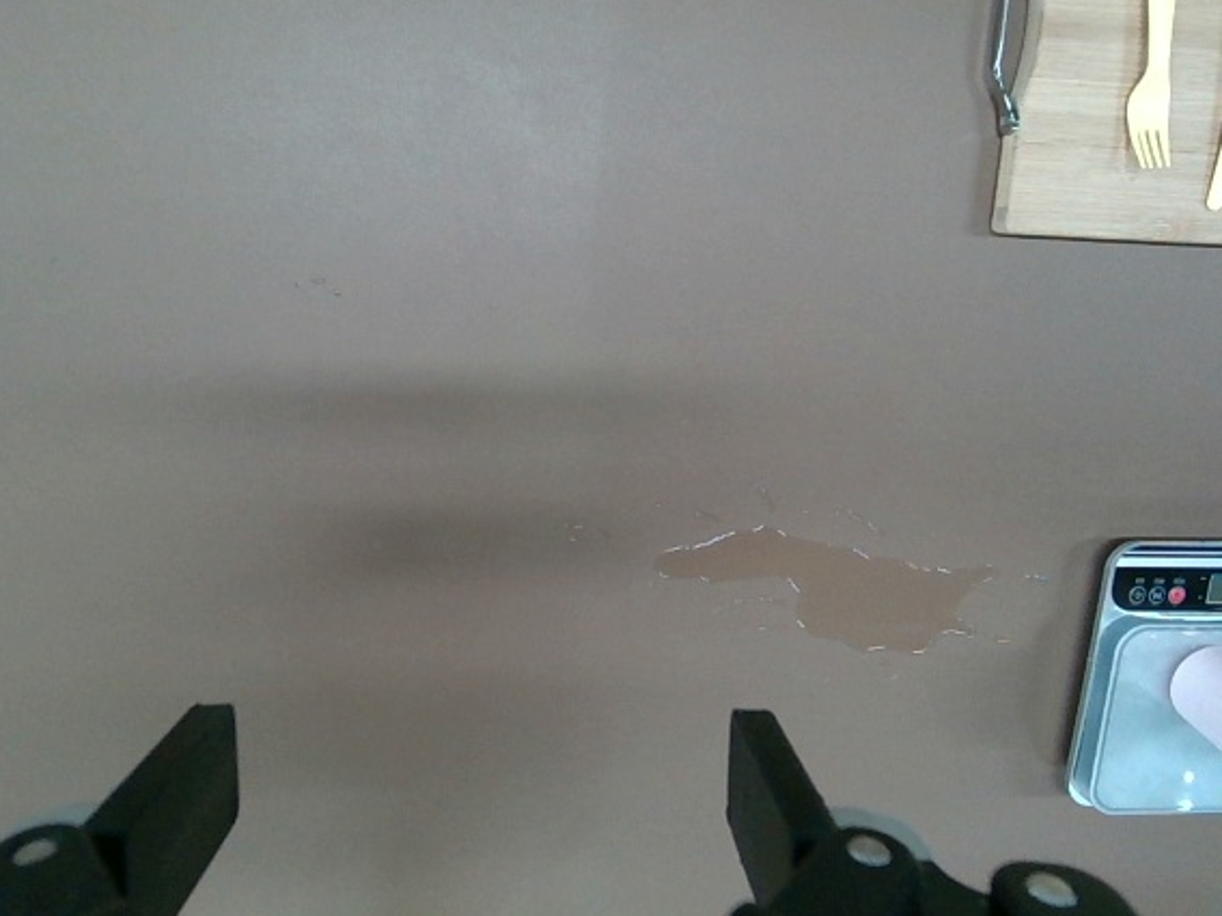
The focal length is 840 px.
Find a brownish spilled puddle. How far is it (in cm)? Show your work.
Location: (865, 602)
Endpoints: (814, 634), (830, 545)
Apparent size = √((830 - 814)² + (634 - 545)²) = 90 px
Real size ≈ 6.4 cm
Depth = focal length · real size / apparent size = 840 · 6.4 / 90 = 59.7 cm
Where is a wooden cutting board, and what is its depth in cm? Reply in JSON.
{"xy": [1072, 182], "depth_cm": 51.8}
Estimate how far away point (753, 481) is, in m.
0.548
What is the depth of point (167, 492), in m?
0.516
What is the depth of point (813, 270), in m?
0.522
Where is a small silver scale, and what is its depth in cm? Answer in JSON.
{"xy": [1147, 731], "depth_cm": 57.5}
